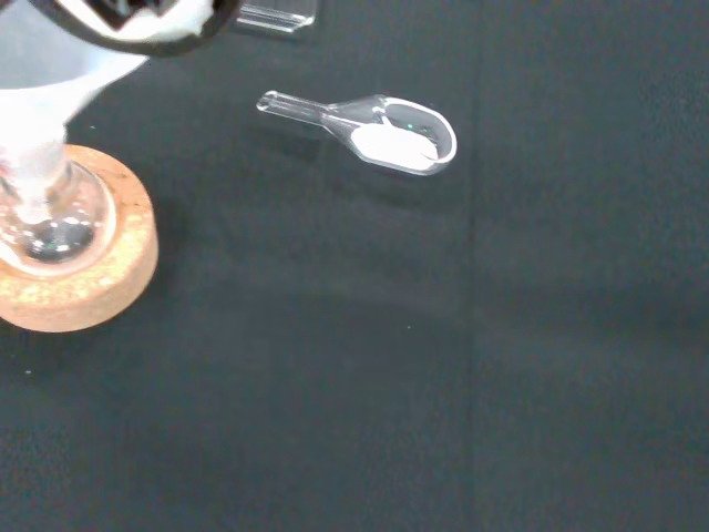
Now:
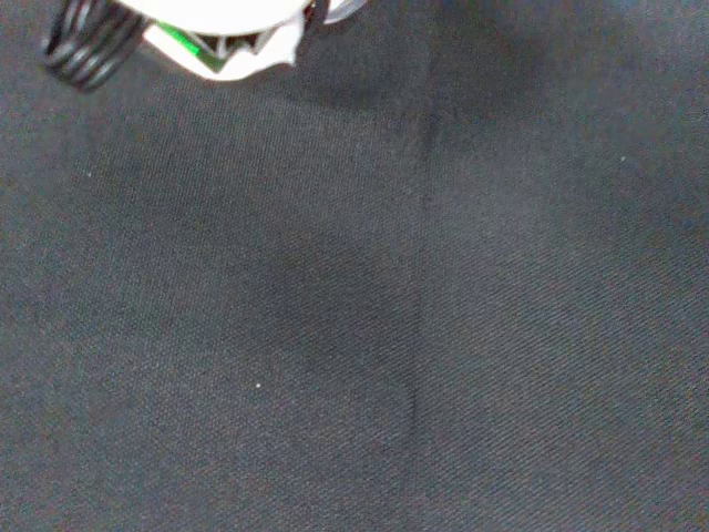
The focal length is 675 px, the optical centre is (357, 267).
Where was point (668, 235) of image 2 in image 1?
[573, 274]
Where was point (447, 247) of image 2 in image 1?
[479, 276]
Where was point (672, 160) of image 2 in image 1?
[575, 242]
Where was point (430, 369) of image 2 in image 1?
[475, 326]
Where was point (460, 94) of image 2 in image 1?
[481, 209]
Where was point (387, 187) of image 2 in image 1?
[452, 249]
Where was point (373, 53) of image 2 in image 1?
[443, 189]
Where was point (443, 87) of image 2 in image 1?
[474, 205]
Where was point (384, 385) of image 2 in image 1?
[457, 331]
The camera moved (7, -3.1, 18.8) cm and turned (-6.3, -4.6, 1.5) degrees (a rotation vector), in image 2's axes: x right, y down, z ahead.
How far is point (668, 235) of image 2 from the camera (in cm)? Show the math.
Match in image 1: (573, 274)
Lens distortion: small
Corrected for the turn = (573, 274) rotated by (6.3, 4.6, -1.5) degrees = (635, 192)
Disparity in y = 192 - 235 = -43 px
Pixels from centre = 192 - 267 = -75 px
Depth = (focal length · move down - pixels from centre · move ahead) / disparity = (675 · (-3.1) - (-75) · 18.8) / (-43) = (-2092.5 - (-1410)) / (-43) = -682.5 / (-43) = 15.9 cm
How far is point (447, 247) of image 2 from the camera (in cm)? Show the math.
Match in image 1: (479, 276)
Lens distortion: small
Corrected for the turn = (479, 276) rotated by (6.3, 4.6, -1.5) degrees = (536, 197)
Disparity in x = 536 - 447 = 89 px
Pixels from centre = 536 - 357 = 179 px
Depth = (focal length · move right - pixels from centre · move ahead) / disparity = (675 · 7 - 179 · 18.8) / 89 = (4725 - 3365.2) / 89 = 1359.8 / 89 = 15.3 cm
